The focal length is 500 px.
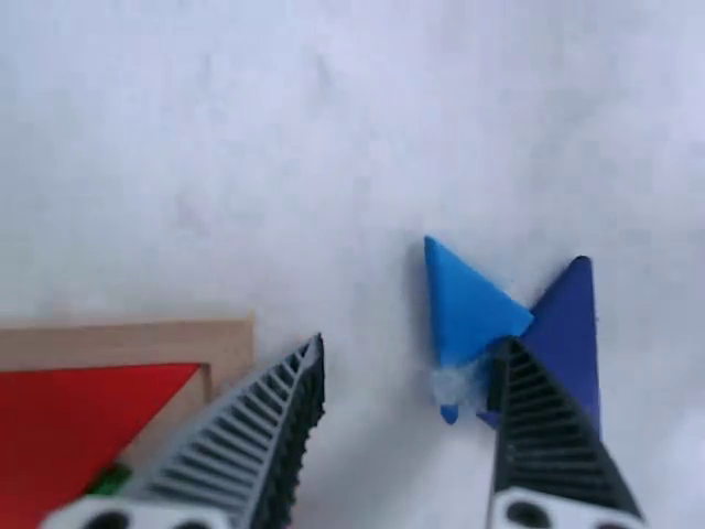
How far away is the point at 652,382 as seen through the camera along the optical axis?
0.131 meters

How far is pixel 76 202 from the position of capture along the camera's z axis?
0.111 meters

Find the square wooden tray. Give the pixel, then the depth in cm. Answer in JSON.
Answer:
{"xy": [225, 336], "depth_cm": 11.1}

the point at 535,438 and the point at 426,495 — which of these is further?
the point at 426,495

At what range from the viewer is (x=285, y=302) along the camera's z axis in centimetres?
11.9

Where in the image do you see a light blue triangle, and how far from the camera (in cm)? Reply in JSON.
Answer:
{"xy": [468, 313], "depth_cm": 11.6}

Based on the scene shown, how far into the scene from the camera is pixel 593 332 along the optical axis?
0.403 feet

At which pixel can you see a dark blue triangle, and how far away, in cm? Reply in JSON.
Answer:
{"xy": [567, 330], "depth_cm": 12.2}

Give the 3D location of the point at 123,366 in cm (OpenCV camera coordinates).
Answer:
(-5.0, 2.2, 11.0)

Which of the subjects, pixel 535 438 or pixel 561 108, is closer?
pixel 535 438

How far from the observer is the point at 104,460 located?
4.44 inches

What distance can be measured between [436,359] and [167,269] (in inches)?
2.64

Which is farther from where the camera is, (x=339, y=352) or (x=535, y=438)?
(x=339, y=352)

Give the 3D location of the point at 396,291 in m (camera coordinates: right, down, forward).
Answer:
(0.011, 0.006, 0.121)

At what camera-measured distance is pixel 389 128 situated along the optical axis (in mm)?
114

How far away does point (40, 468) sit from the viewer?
0.111 meters

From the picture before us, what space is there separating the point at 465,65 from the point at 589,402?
8.7cm

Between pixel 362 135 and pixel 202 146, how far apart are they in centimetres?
3.6

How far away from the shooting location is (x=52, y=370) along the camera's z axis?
0.356 feet

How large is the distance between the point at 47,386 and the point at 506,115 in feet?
0.392
